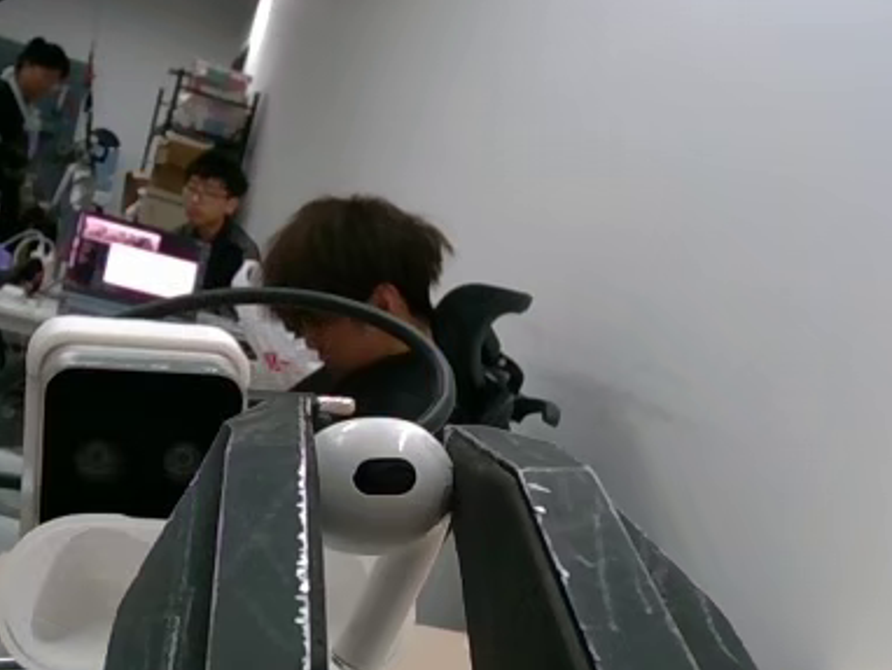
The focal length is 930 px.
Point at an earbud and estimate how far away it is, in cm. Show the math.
Pixel: (386, 472)
Endpoints: (381, 420), (390, 550)
Apparent size = sqrt((390 - 381)**2 + (550 - 420)**2) = 130 px
Physical size ~ 1.4 cm
Depth = focal length * physical size / apparent size = 930 * 1.4 / 130 = 10.0 cm
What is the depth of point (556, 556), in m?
0.070
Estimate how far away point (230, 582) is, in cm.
6.6
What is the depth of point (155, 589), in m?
0.068
